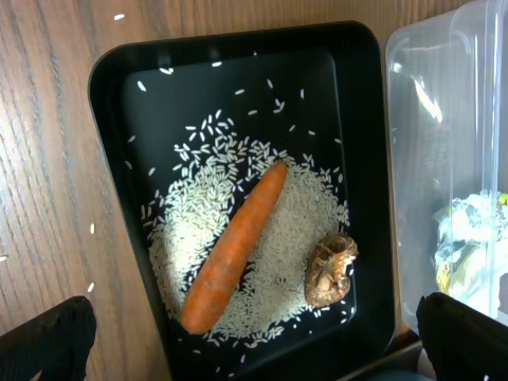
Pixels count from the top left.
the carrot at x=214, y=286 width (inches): 0.9
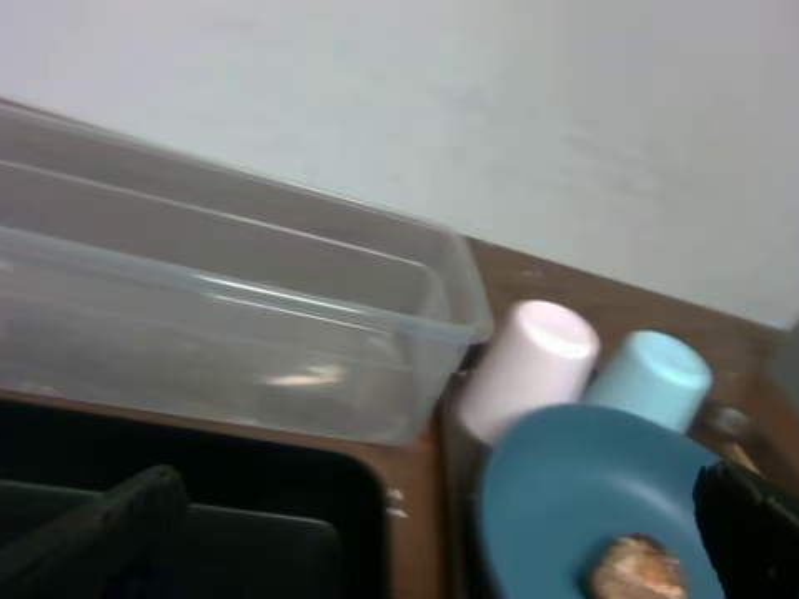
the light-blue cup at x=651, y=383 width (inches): 2.5
